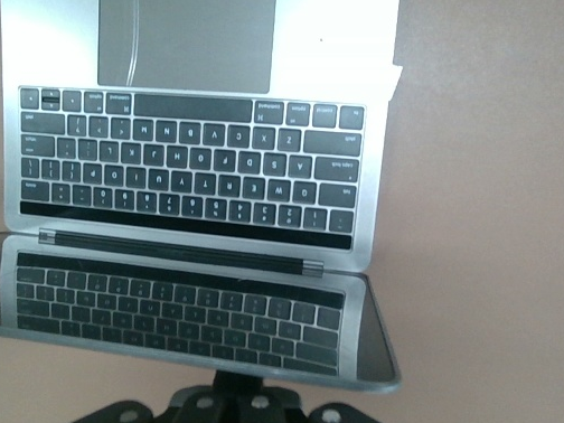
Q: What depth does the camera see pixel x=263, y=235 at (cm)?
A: That's 32.5 cm.
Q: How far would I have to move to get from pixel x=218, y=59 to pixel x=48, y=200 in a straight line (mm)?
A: Straight line: 182 mm.
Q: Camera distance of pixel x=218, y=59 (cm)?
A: 31.3 cm or so.
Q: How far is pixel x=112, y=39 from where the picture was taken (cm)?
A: The depth is 32.4 cm.
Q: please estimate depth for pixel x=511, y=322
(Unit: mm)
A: I'd estimate 314 mm.
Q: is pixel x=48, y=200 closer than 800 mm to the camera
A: Yes.
